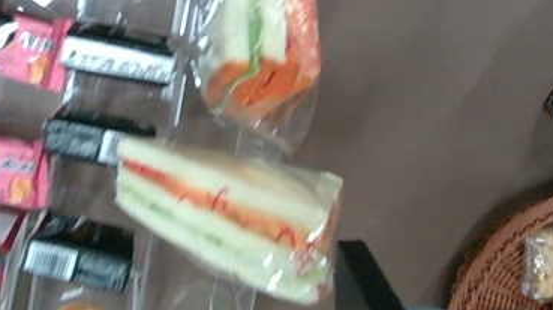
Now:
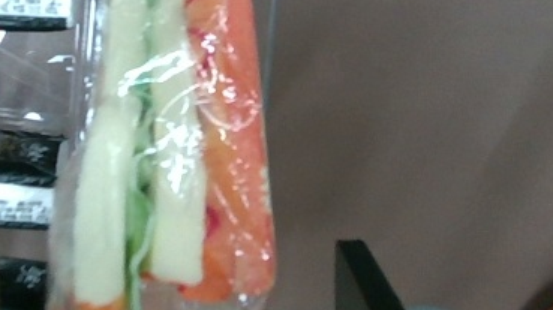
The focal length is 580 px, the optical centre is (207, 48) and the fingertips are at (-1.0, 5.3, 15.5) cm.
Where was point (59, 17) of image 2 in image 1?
out of view
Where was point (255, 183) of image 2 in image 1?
[313, 33]
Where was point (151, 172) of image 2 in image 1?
[260, 14]
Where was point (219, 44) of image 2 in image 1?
out of view
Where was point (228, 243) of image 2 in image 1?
[297, 53]
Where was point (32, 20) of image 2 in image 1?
out of view
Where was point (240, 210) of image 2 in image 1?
[304, 38]
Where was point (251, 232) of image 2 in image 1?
[309, 47]
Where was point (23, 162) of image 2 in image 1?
[150, 42]
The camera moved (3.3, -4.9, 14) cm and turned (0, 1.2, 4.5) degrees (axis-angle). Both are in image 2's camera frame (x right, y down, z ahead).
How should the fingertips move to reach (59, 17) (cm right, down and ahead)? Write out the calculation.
Match in image 1: out of view, so can't triangulate
Depth ≈ 23.4 cm
Right of the camera = (x - centre x) × depth / focal length = (59 - 207) × 23.4 / 580 = -6.0 cm
Down from the camera = (y - centre y) × depth / focal length = (17 - 48) × 23.4 / 580 = -1.3 cm
From the fingertips = (right, down, depth) - fingertips = (-6.0, -1.3, 23.4) - (-1.0, 5.3, 15.5) = (-5.0, -6.6, 7.9) cm
Is that point where the fingertips would close? no
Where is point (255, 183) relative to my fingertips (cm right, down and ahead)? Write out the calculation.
Match in image 1: (313, 33)
Lens distortion: small
Corrected for the turn = (313, 33) rotated by (0, -1.2, -4.5) degrees = (299, 25)
Disparity in y = 25 - 183 = -158 px
Pixels from centre = 25 - 48 = -23 px
Depth = (focal length × move down - pixels from centre × move ahead) / disparity = (580 × (-4.9) - (-23) × 14) / (-158) = (-2842 - (-322)) / (-158) = -2520 / (-158) = 15.9 cm
Right of the camera = (x - centre x) × depth / focal length = (255 - 207) × 15.9 / 580 = 1.3 cm
Down from the camera = (y - centre y) × depth / focal length = (183 - 48) × 15.9 / 580 = 3.7 cm
From the fingertips = (right, down, depth) - fingertips = (1.3, 3.7, 15.9) - (-1.0, 5.3, 15.5) = (2.3, -1.6, 0.4) cm
Is that point where the fingertips would close? maybe
